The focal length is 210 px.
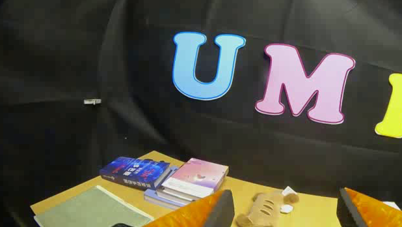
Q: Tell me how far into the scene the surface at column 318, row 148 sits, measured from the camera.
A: 0.749 metres
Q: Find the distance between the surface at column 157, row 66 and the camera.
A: 1.068 metres
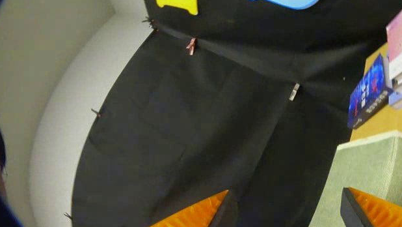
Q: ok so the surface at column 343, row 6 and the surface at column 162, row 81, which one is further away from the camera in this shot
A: the surface at column 162, row 81
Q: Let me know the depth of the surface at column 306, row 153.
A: 1.004 metres
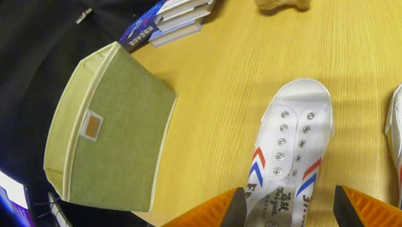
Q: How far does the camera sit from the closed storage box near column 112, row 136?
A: 0.317 metres
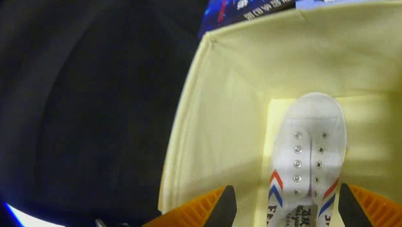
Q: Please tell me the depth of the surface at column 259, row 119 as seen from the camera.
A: 0.267 metres
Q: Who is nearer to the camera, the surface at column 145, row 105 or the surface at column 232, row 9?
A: the surface at column 232, row 9
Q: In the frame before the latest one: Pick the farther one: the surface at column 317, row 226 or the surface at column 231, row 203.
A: the surface at column 317, row 226
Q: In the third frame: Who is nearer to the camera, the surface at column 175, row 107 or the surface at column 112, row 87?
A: the surface at column 112, row 87
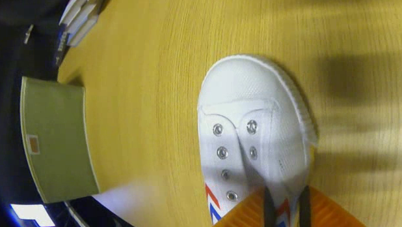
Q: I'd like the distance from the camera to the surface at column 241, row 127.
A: 0.141 metres
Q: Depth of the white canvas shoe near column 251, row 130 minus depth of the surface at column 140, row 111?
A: -0.153 metres
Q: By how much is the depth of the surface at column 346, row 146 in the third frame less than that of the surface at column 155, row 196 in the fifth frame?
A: 0.079 metres
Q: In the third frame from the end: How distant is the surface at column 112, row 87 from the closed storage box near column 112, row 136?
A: 0.082 metres
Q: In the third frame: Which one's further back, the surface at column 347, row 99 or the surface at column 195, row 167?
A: the surface at column 195, row 167
